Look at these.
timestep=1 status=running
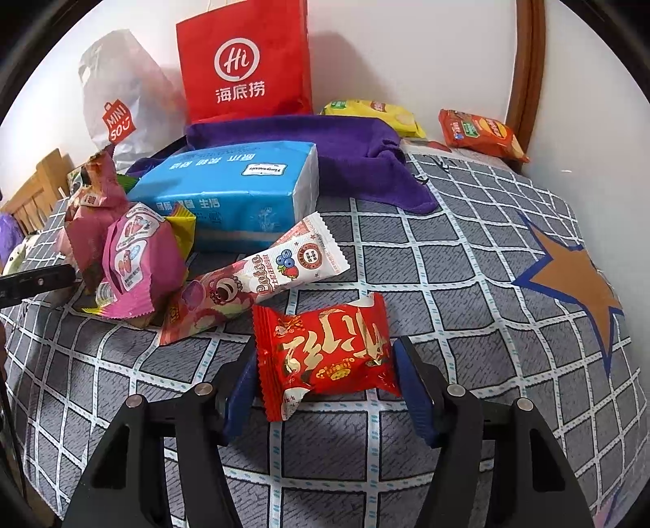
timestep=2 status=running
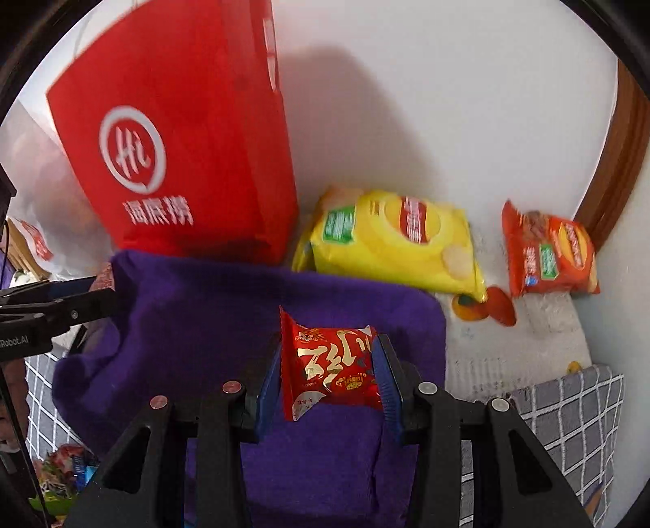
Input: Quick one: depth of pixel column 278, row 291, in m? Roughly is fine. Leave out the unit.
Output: 0.21
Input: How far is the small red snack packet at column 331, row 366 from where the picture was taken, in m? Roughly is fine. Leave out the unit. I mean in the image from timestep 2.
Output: 0.11
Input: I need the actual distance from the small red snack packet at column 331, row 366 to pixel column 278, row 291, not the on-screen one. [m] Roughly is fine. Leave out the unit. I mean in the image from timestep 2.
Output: 0.11
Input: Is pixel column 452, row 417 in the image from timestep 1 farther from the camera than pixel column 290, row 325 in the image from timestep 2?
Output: Nope.
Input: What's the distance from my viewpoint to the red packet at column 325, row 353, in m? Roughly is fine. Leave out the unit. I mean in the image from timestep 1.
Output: 0.10
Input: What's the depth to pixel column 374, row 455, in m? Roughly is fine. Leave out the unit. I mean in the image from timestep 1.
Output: 0.09
